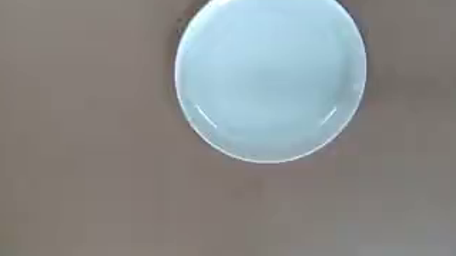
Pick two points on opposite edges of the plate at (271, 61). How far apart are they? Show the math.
True span ≈ 18.8 cm
Edges: (174, 71), (365, 71)
Span in the image = 365 − 174 = 191 px
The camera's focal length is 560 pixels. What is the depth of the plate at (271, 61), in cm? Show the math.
Distance = focal length × true span ÷ span in the image = 560 × 18.8 ÷ 191 = 55.1 cm
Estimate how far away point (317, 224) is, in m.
0.613
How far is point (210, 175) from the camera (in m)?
0.593
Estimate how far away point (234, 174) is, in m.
0.593
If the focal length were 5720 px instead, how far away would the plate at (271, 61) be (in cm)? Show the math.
Distance = focal length × true span ÷ span in the image = 5720 × 18.8 ÷ 191 = 563.0 cm
